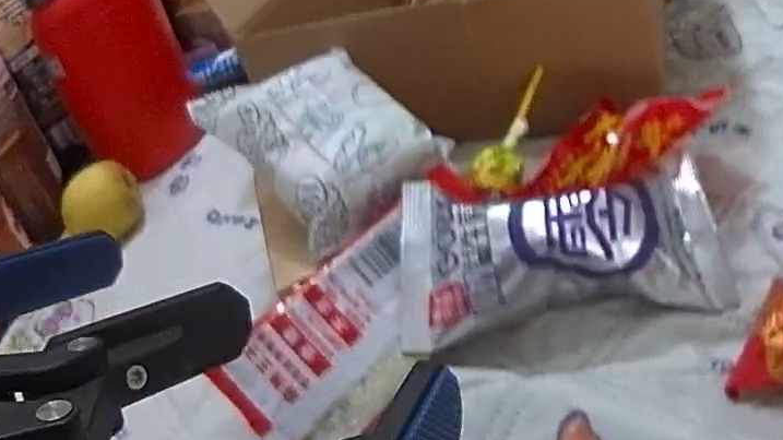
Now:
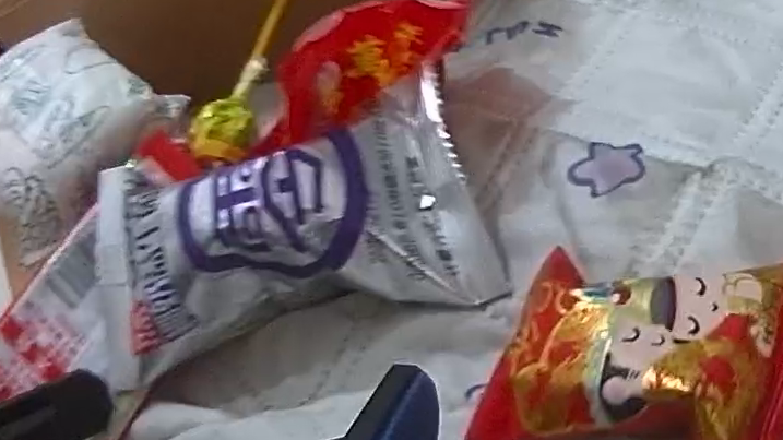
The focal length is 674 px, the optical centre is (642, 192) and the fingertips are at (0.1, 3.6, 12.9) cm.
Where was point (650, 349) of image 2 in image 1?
out of view
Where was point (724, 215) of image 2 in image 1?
out of view
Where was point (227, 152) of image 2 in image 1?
[505, 186]
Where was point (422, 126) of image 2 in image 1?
[682, 187]
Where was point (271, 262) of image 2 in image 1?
[578, 266]
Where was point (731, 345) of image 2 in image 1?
out of view
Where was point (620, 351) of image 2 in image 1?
out of view
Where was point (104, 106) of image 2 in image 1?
[394, 139]
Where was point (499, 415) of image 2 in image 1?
[749, 371]
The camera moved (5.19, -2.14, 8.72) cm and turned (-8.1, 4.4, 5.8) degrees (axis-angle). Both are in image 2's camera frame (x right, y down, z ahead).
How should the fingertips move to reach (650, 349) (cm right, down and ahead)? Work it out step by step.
Match in image 1: out of view, so can't triangulate
Depth ≈ 12.1 cm
Right of the camera = (x - centre x) × depth / focal length = (650 - 642) × 12.1 / 674 = 0.1 cm
Down from the camera = (y - centre y) × depth / focal length = (349 - 192) × 12.1 / 674 = 2.8 cm
From the fingertips = (right, down, depth) - fingertips = (0.1, 2.8, 12.1) - (0.1, 3.6, 12.9) = (0.0, -0.8, -0.8) cm
If I closed now, would that point be between the fingertips? yes
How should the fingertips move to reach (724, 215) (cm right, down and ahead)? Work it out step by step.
Match in image 1: out of view, so can't triangulate
Depth ≈ 16.7 cm
Right of the camera = (x - centre x) × depth / focal length = (724 - 642) × 16.7 / 674 = 2.0 cm
Down from the camera = (y - centre y) × depth / focal length = (215 - 192) × 16.7 / 674 = 0.6 cm
From the fingertips = (right, down, depth) - fingertips = (2.0, 0.6, 16.7) - (0.1, 3.6, 12.9) = (1.9, -3.0, 3.8) cm
If I closed now, would that point be between the fingertips? no
